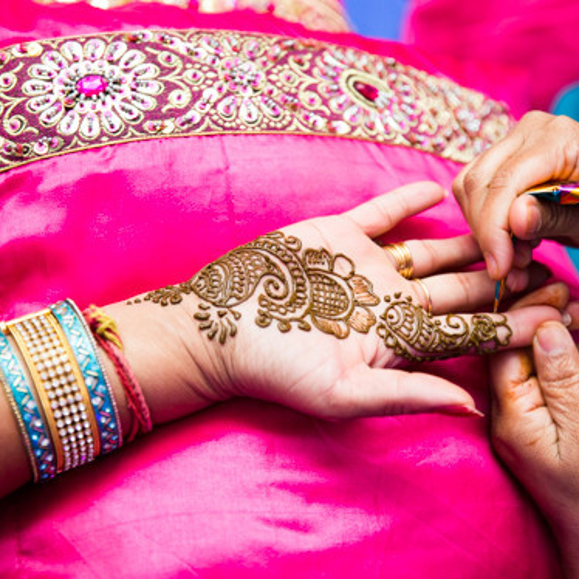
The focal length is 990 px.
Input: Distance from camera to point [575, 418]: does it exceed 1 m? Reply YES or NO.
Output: NO
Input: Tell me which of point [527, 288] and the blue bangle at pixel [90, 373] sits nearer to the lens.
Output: The blue bangle at pixel [90, 373]
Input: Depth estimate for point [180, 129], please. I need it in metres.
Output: Approx. 0.455 m
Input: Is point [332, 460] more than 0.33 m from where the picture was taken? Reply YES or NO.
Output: YES
